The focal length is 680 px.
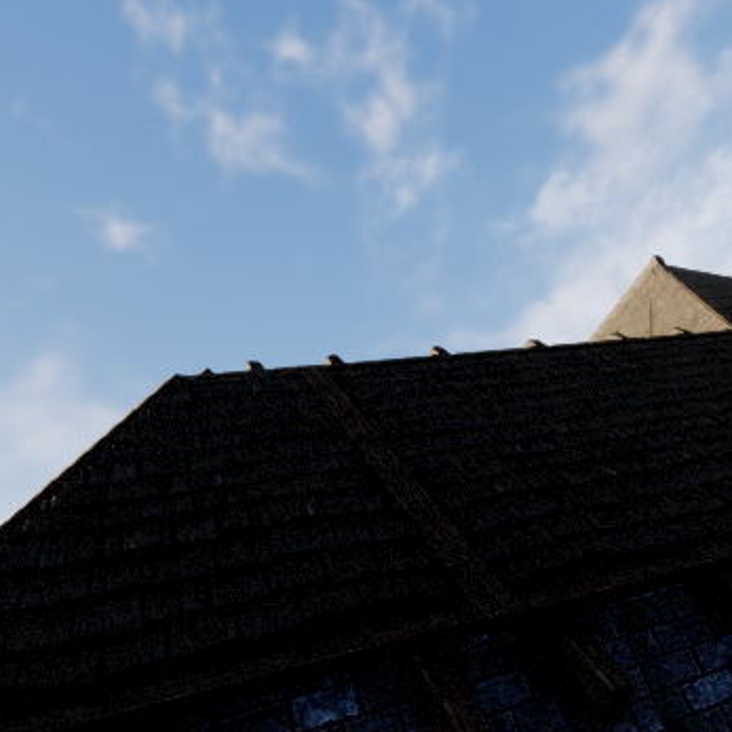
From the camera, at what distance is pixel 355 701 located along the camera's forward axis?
367 centimetres

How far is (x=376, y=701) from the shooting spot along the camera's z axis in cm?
369

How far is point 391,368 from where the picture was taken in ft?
23.1

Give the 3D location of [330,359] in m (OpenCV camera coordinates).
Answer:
(-0.36, -0.03, 7.50)

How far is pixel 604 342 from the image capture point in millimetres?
8061

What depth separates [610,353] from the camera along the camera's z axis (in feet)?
25.8

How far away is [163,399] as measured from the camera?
238 inches

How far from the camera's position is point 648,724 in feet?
12.2

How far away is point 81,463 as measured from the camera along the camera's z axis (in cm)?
492

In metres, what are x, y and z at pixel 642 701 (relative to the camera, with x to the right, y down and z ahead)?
(1.66, 2.02, 3.79)

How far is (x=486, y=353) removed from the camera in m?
7.52
